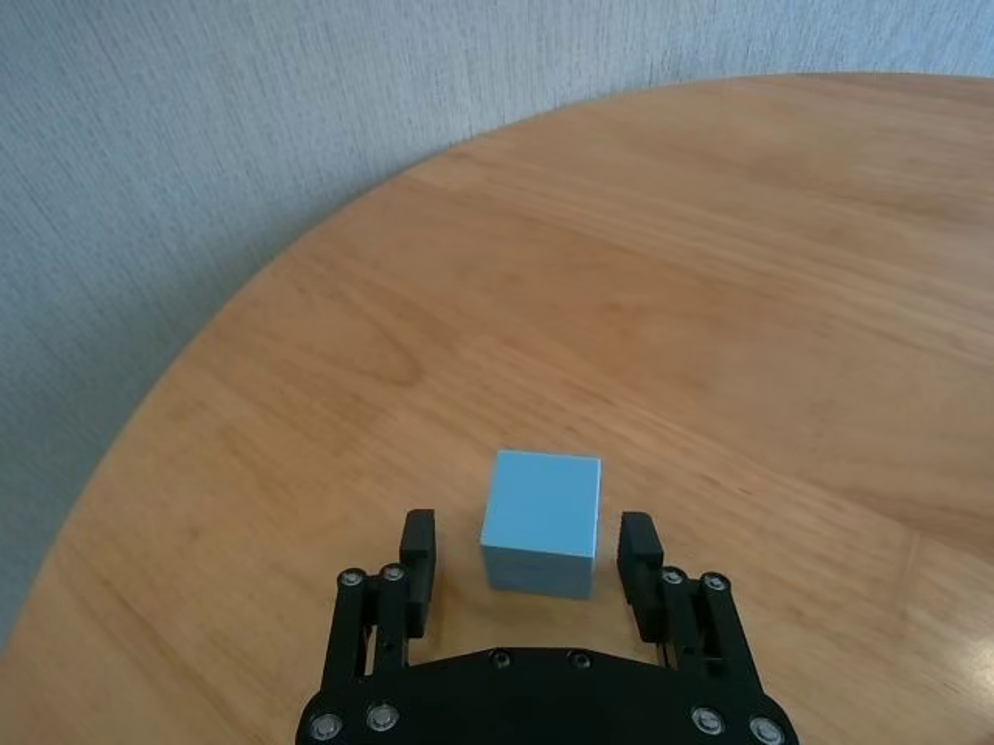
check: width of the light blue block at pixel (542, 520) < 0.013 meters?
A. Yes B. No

B

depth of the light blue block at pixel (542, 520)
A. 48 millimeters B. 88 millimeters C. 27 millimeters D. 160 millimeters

D

